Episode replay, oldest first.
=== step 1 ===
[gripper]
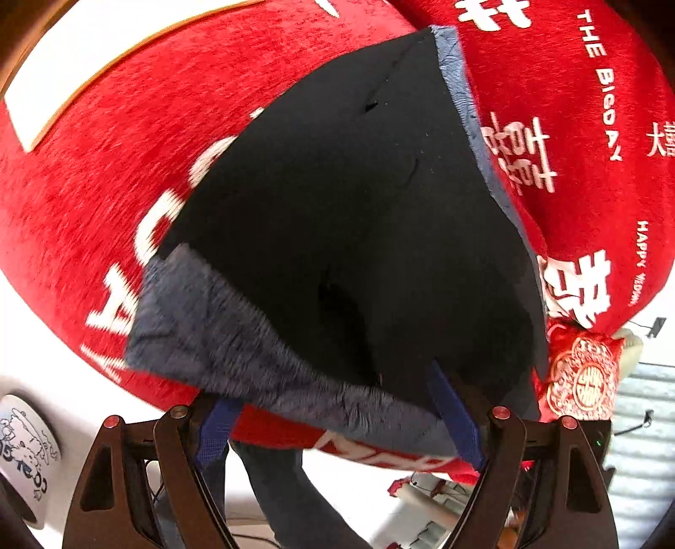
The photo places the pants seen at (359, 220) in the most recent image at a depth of 14 cm.
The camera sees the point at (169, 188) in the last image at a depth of 9 cm.
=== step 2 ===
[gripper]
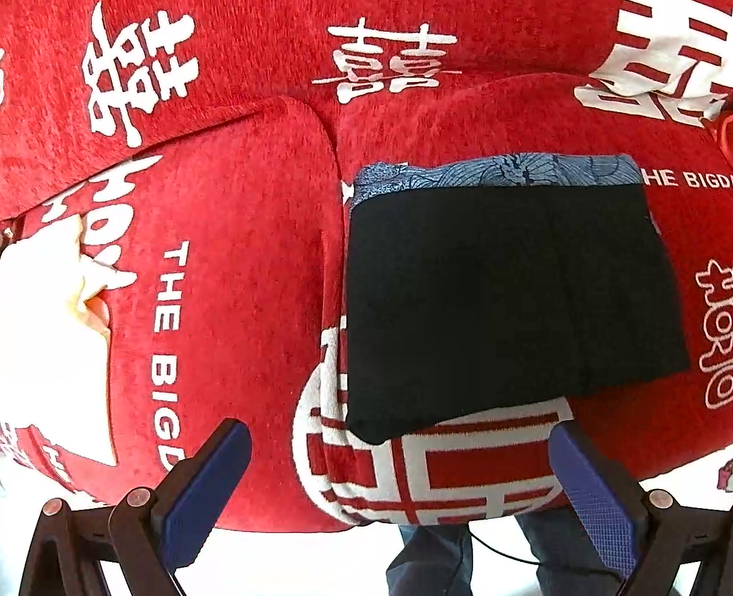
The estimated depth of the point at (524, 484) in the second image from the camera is 27 cm.
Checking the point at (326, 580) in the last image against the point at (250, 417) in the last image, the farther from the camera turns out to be the point at (326, 580) in the last image.
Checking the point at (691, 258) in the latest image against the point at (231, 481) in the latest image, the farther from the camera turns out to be the point at (691, 258) in the latest image.
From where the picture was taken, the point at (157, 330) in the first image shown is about 7 cm away.
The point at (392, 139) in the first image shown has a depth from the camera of 15 cm.
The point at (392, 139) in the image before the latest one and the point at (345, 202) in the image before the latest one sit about 7 cm from each other.
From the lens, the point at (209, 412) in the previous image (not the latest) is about 8 cm away.
